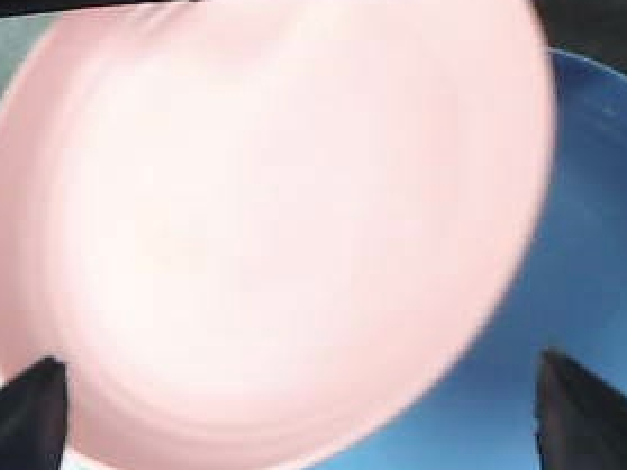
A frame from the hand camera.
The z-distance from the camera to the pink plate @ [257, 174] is 33.6 centimeters.
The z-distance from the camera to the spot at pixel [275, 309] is 31.5 centimeters.
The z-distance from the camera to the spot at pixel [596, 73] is 34.9 centimeters.
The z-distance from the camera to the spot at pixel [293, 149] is 33.3 centimeters.
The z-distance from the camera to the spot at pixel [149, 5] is 36.0 centimeters.
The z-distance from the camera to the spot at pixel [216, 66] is 35.1 centimeters.
